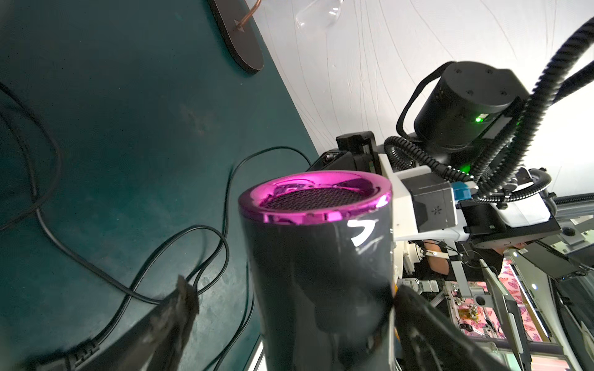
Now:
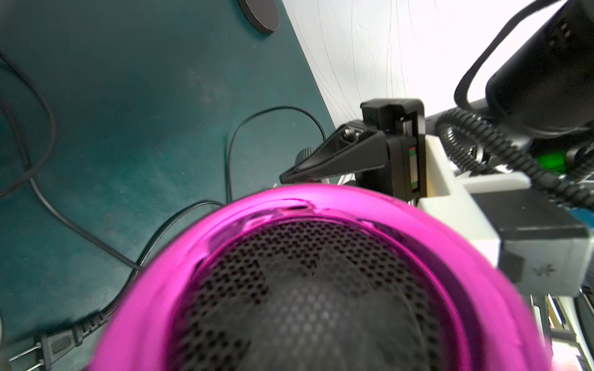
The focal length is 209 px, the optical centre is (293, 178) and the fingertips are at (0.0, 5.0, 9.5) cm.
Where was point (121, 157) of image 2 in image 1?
[119, 186]
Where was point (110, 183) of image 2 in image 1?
[108, 211]
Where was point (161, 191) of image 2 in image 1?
[155, 218]
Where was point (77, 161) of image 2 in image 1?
[79, 191]
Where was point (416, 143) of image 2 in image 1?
[373, 158]
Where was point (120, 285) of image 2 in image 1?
[112, 311]
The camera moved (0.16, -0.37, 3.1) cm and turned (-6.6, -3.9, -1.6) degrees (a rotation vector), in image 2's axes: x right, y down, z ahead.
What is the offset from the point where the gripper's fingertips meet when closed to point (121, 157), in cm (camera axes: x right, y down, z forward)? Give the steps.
Same point in image 1: (119, 186)
Lens distortion: small
With the camera's turn undone = (119, 186) rotated by (6.6, 3.9, 1.6) degrees = (141, 158)
Disparity in x = 141 - 121 = 20 px
Pixels from centre = 141 - 293 = -152 px
Depth = (focal length · move right - pixels from centre · move ahead) / disparity = (209 · 0.16 - (-152) · 3.1) / 20 = (33.44 - (-471.2)) / 20 = 504.64 / 20 = 25.2 cm
Right of the camera ≈ -20.9 cm
Down from the camera ≈ -2.5 cm
From the fingertips = (right, down, depth) - fingertips = (-20.9, -2.5, 25.2) - (0.0, 5.0, 9.5) = (-20.9, -7.5, 15.7) cm
Between the fingers? no
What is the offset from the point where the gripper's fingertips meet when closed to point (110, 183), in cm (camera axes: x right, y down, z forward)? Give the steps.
Same point in image 1: (108, 211)
Lens distortion: small
With the camera's turn undone = (108, 211) rotated by (6.6, 3.9, 1.6) degrees = (133, 181)
Disparity in x = 133 - 110 = 23 px
Pixels from centre = 133 - 293 = -160 px
Depth = (focal length · move right - pixels from centre · move ahead) / disparity = (209 · 0.16 - (-160) · 3.1) / 23 = (33.44 - (-496)) / 23 = 529.44 / 23 = 23.0 cm
Right of the camera = (x - centre x) · depth / focal length = (110 - 293) · 23.0 / 209 = -20.1 cm
Down from the camera = (y - centre y) · depth / focal length = (183 - 178) · 23.0 / 209 = 0.6 cm
From the fingertips = (right, down, depth) - fingertips = (-20.1, 0.6, 23.0) - (0.0, 5.0, 9.5) = (-20.1, -4.4, 13.5) cm
Between the fingers? no
